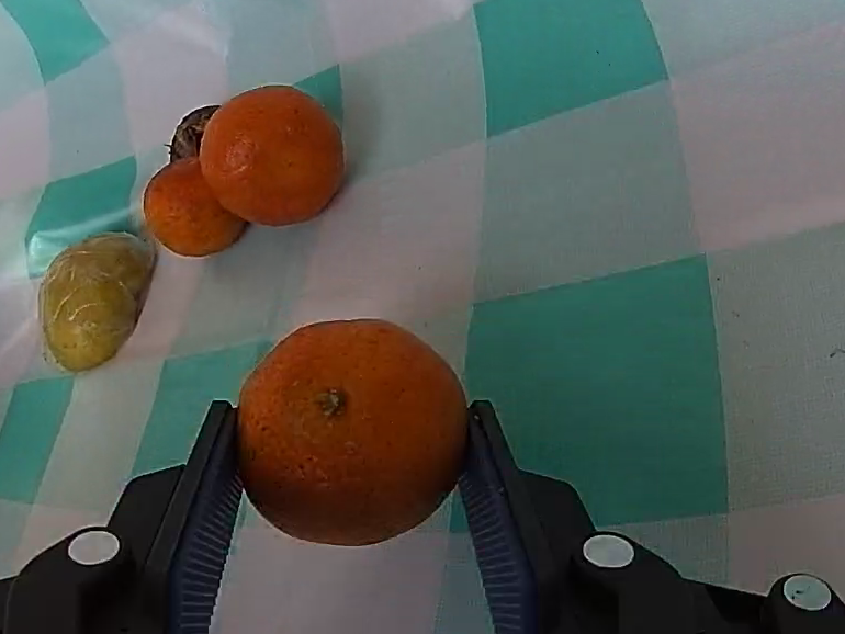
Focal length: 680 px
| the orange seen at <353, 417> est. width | 3.7 cm |
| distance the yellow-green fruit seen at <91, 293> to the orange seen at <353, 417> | 17.2 cm |
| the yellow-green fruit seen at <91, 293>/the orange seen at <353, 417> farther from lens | the yellow-green fruit |
